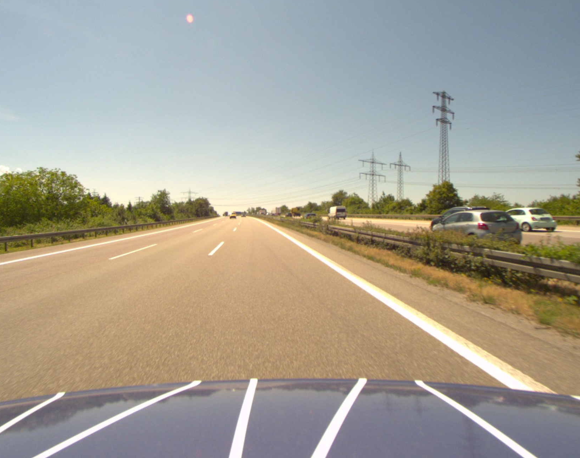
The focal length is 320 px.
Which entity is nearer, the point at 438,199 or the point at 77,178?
the point at 438,199

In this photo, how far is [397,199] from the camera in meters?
66.8

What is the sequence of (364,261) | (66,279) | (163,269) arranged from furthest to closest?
(364,261) > (163,269) > (66,279)

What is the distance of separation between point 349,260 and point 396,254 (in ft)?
5.13

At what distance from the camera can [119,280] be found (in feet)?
27.0

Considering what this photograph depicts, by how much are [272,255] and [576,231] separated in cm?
903

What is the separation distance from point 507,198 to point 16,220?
302 ft

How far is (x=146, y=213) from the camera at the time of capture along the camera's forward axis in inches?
1990

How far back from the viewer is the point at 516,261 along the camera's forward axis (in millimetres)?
6252

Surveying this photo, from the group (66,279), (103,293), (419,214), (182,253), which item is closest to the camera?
(103,293)

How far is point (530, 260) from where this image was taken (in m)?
6.15

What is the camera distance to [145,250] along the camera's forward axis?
15.1 m

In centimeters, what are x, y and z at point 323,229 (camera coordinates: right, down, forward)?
(205, 1, 2190)

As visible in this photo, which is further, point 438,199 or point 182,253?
point 438,199

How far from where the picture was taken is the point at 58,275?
905cm

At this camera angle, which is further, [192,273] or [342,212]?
[342,212]

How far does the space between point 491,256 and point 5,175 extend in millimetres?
61278

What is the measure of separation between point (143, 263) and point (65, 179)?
171 ft

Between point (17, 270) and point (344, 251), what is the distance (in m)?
11.8

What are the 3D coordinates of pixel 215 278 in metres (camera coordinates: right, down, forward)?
(-2.01, 1.29, 8.32)

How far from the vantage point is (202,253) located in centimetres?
1365

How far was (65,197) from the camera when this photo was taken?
170 ft

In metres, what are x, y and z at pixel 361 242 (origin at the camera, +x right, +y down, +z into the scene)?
(3.05, 0.58, 14.72)
